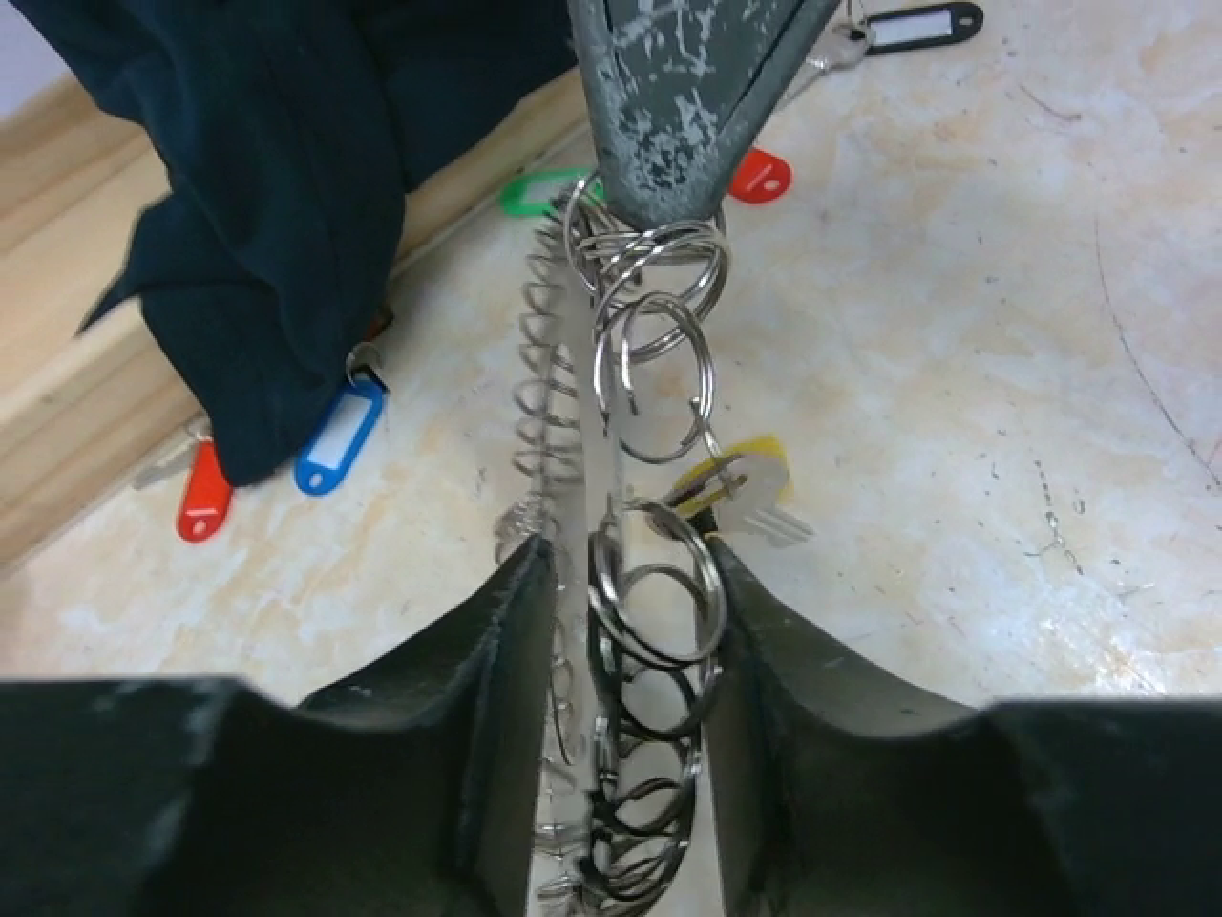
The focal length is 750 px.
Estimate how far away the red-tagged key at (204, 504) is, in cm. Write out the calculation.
Actual span ≈ 3.4 cm
Edge pixels: (195, 541), (217, 456)
Span in pixels = √((217 - 195)² + (541 - 456)²) = 88 px
Depth = focal length × actual span / span in pixels = 750 × 3.4 / 88 = 29.0 cm
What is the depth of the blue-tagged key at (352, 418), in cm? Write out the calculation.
Actual span ≈ 5.0 cm
Edge pixels: (305, 491), (379, 379)
Span in pixels = √((379 - 305)² + (491 - 379)²) = 134 px
Depth = focal length × actual span / span in pixels = 750 × 5.0 / 134 = 28.0 cm
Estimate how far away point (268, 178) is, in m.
0.236
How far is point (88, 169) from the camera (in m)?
0.416
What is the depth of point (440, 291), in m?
0.303
